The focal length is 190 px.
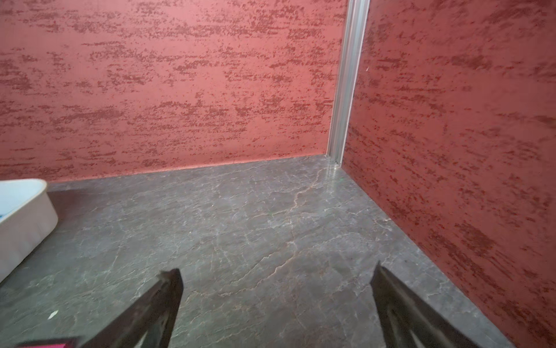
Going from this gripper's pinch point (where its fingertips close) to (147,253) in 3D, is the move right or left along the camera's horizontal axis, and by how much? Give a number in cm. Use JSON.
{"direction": "left", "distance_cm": 17.5}

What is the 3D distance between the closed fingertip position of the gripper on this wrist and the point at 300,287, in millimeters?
158

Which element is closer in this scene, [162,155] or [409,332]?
[409,332]

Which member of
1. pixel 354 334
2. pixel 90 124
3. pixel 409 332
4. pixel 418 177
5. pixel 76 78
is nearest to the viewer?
pixel 409 332

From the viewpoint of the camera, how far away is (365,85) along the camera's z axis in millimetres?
422

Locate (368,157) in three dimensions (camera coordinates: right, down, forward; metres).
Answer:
(0.212, -0.026, 0.438)

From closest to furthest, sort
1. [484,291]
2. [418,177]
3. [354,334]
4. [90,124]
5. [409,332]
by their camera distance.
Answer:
1. [409,332]
2. [354,334]
3. [484,291]
4. [418,177]
5. [90,124]

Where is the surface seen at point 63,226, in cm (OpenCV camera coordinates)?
(-33.1, 8.2, 30.5)

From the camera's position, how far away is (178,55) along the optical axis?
375 mm

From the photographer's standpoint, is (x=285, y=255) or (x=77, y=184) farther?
(x=77, y=184)

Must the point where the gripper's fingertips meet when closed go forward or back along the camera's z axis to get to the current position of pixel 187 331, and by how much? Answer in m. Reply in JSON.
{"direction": "forward", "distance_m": 0.098}

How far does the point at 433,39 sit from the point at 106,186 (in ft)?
2.020

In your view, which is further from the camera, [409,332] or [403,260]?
[403,260]

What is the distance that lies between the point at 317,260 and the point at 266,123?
0.320 metres

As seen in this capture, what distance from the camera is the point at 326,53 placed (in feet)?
1.448

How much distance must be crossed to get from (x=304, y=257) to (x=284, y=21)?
1.350ft

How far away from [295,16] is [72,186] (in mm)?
556

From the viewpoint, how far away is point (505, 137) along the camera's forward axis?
0.214 metres

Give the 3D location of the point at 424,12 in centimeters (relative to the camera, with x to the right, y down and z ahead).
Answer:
(22.1, -21.5, 28.4)

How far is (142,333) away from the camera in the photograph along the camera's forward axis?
70mm

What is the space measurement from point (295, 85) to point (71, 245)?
0.477 m

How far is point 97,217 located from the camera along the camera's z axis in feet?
1.064

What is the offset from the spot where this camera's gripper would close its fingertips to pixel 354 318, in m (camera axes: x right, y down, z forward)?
(0.082, 0.093, 0.108)

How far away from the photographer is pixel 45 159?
40.6 cm

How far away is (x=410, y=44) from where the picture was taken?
31.2 centimetres

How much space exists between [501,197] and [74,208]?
622mm

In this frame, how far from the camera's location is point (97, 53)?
346 millimetres
